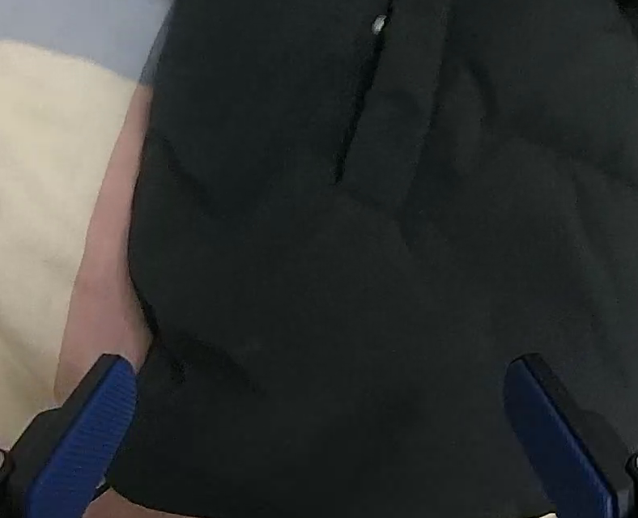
Measured from the camera, the farther of the surface at x=117, y=401 and the black jacket at pixel x=444, y=111 is the black jacket at pixel x=444, y=111.
Measured from the camera, the farther of the surface at x=145, y=447 and the surface at x=516, y=468 is the surface at x=516, y=468.
The surface at x=183, y=240 appears at a camera distance of 0.15 m.
The estimated depth of the surface at x=67, y=292 from the camera is 0.15 m.
Measured from the camera, the surface at x=398, y=363 is 0.15 m away.
The straight-line distance between the surface at x=145, y=447 and the black jacket at pixel x=444, y=111 is 0.15 m.
As the crow flies, the surface at x=183, y=240 to the surface at x=398, y=363 is 0.08 m.
